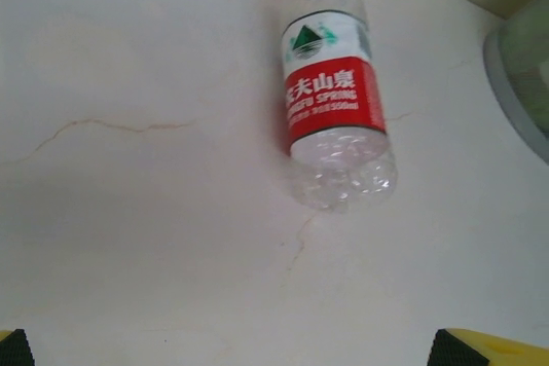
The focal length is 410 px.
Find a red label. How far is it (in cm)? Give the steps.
Location: (330, 93)
Opposite edges: (287, 102), (377, 93)
Apparent size = √((377 - 287)² + (102 - 93)²) = 90 px
Physical size ≈ 5.7 cm
Depth = focal length · physical size / apparent size = 410 · 5.7 / 90 = 26.0 cm
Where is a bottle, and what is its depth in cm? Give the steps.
Location: (344, 167)
Opposite edges: (286, 85), (374, 78)
Apparent size = √((374 - 286)² + (85 - 78)²) = 88 px
Physical size ≈ 5.7 cm
Depth = focal length · physical size / apparent size = 410 · 5.7 / 88 = 26.6 cm
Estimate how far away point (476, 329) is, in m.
0.309
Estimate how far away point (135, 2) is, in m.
0.271
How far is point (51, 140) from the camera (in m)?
0.213
